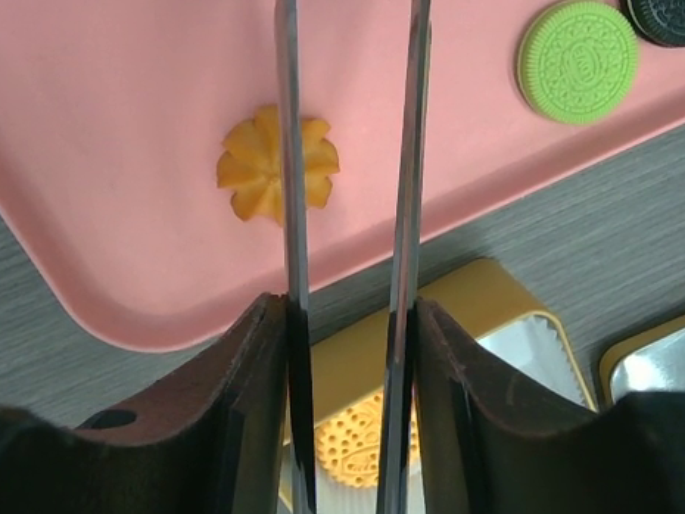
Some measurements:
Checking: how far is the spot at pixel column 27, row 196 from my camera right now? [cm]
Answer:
20.2 cm
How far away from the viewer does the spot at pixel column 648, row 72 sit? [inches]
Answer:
8.5 in
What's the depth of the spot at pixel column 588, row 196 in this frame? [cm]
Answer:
23.5 cm
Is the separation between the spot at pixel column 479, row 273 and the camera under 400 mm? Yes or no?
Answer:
yes
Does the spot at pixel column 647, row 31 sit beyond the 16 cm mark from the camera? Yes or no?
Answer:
yes
